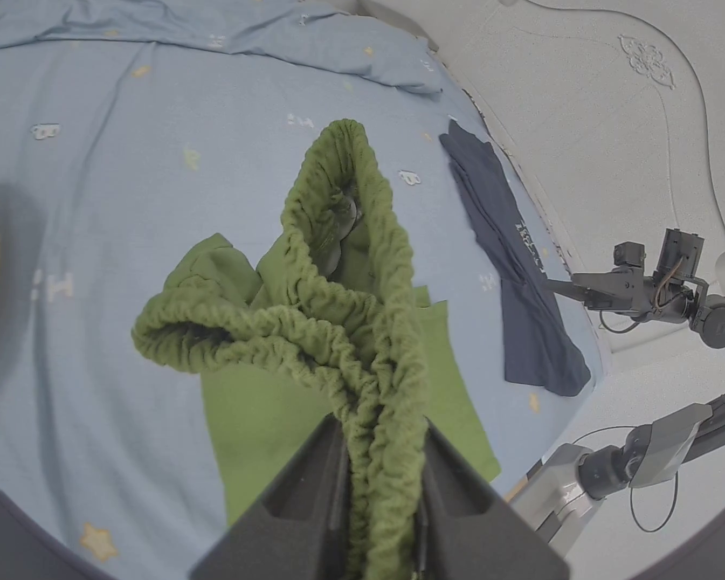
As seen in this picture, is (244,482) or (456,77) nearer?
(244,482)

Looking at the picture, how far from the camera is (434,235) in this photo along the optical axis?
0.476 meters

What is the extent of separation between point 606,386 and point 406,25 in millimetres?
1738

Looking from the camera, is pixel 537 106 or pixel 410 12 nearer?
pixel 537 106

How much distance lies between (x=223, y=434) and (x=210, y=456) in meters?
0.027

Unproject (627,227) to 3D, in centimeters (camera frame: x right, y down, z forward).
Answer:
(71.8, -15.7, 55.6)

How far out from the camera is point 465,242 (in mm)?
511

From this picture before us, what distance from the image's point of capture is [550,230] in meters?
0.751

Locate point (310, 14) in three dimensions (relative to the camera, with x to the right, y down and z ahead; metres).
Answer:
(-0.142, -0.683, 0.502)

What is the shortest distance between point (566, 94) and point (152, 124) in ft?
3.466

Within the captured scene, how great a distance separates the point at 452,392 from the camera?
0.358 meters

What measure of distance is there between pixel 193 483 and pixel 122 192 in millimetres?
319

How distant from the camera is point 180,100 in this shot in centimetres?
33.6

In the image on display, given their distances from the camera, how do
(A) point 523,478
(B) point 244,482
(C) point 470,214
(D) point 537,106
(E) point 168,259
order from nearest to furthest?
(B) point 244,482
(E) point 168,259
(A) point 523,478
(C) point 470,214
(D) point 537,106

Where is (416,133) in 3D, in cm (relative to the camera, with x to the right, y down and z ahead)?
(12.7, -36.9, 59.4)

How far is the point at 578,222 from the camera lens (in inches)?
26.86

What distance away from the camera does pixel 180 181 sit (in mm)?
298

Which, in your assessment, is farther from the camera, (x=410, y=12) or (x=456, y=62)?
(x=410, y=12)

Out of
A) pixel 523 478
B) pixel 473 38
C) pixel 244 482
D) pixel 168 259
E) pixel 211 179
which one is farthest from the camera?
pixel 473 38

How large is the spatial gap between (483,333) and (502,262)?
17.8 centimetres

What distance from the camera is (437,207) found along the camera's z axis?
0.513 m

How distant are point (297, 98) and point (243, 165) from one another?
0.221 metres

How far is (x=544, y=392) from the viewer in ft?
1.504
